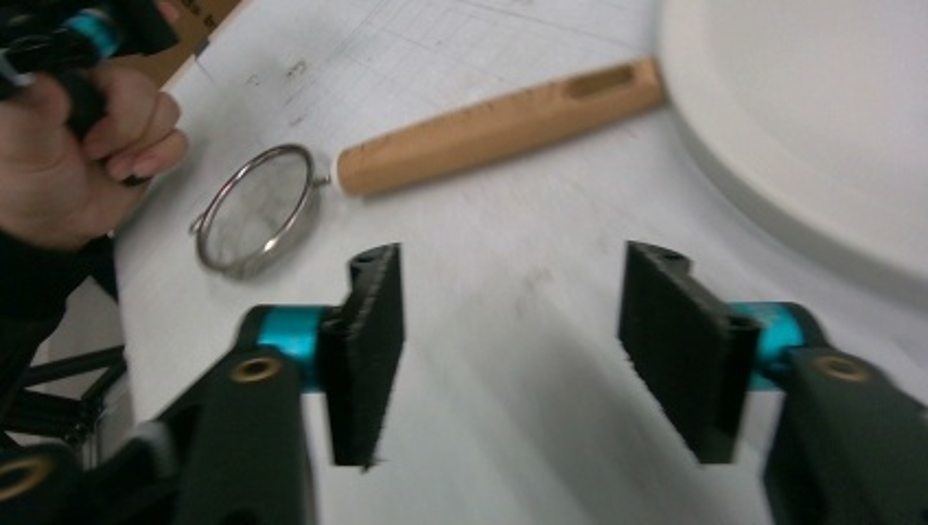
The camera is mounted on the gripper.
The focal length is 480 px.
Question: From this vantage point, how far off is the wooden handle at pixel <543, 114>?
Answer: 15.3 centimeters

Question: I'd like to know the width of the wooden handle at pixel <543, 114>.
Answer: 1.8 centimeters

